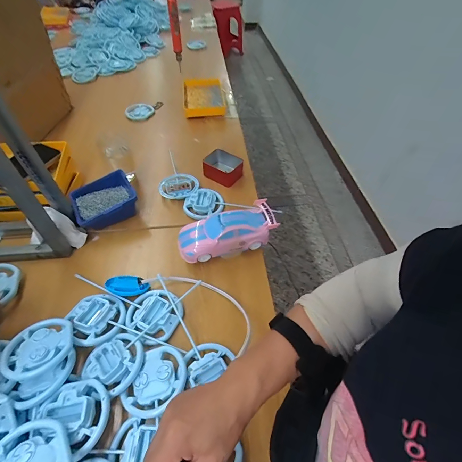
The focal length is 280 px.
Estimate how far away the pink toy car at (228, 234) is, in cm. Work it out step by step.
Endpoints: (179, 250), (276, 219)
Physical span ≈ 21.1 cm
Span in the image = √((276 - 179)² + (250 - 219)²) = 102 px
Distance = focal length · physical span / span in the image = 280 · 21.1 / 102 = 57.9 cm
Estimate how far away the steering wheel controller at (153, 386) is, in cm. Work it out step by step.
Endpoints: (176, 349), (136, 417)
Physical span ≈ 12.4 cm
Span in the image = √((176 - 136)² + (417 - 349)²) = 79 px
Distance = focal length · physical span / span in the image = 280 · 12.4 / 79 = 43.9 cm
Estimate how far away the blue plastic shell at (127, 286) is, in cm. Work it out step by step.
Endpoints: (104, 286), (150, 286)
Physical span ≈ 8.8 cm
Span in the image = 150 - 104 = 46 px
Distance = focal length · physical span / span in the image = 280 · 8.8 / 46 = 53.6 cm
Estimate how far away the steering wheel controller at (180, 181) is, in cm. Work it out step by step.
Endpoints: (169, 152), (199, 185)
Physical span ≈ 11.6 cm
Span in the image = √((199 - 169)² + (185 - 152)²) = 45 px
Distance = focal length · physical span / span in the image = 280 · 11.6 / 45 = 72.2 cm
